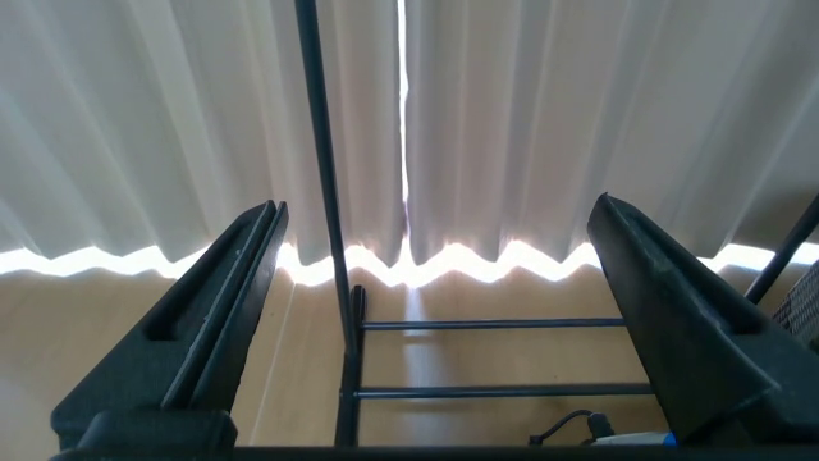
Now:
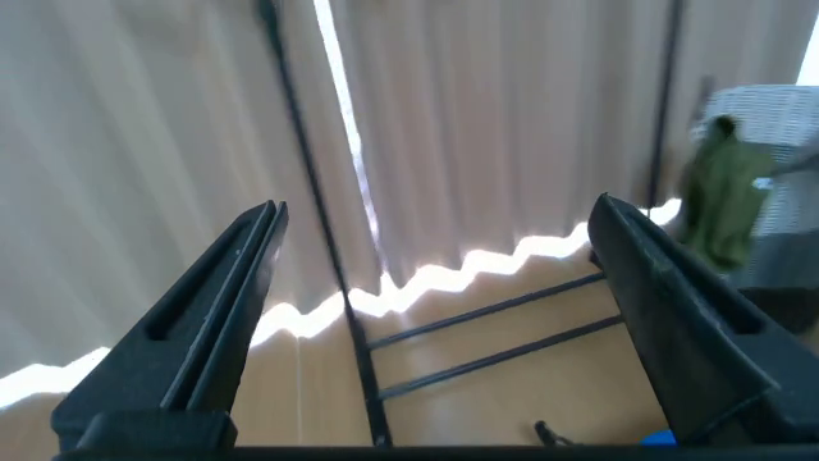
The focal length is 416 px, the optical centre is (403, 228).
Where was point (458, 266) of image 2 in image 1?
[494, 257]
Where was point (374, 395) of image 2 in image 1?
[353, 390]
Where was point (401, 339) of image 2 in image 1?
[402, 329]
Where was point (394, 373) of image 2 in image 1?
[385, 366]
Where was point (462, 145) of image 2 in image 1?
[539, 113]
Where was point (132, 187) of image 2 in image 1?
[129, 81]
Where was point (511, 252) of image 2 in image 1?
[562, 259]
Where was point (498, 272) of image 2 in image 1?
[540, 273]
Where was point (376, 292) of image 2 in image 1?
[390, 262]
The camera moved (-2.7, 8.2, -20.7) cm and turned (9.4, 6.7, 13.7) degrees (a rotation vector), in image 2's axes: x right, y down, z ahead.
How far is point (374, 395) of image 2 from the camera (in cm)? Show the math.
Same point in image 1: (353, 390)
Lens distortion: small
With the camera's turn undone = (353, 390) rotated by (-9.4, -6.7, -13.7) degrees = (350, 492)
Disparity in y = 492 - 395 = 97 px
Pixels from centre = 492 - 228 = 264 px
Depth = (focal length * move down - pixels from centre * move ahead) / disparity = (416 * 8.2 - 264 * (-20.7)) / 97 = (3411.2 - (-5464.8)) / 97 = 8876 / 97 = 91.5 cm
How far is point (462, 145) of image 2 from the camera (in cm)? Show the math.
Same point in image 1: (539, 113)
Lens distortion: small
With the camera's turn undone = (539, 113) rotated by (-9.4, -6.7, -13.7) degrees = (462, 164)
Disparity in y = 164 - 145 = 19 px
Pixels from centre = 164 - 228 = -64 px
Depth = (focal length * move down - pixels from centre * move ahead) / disparity = (416 * 8.2 - (-64) * (-20.7)) / 19 = (3411.2 - 1324.8) / 19 = 2086.4 / 19 = 109.8 cm
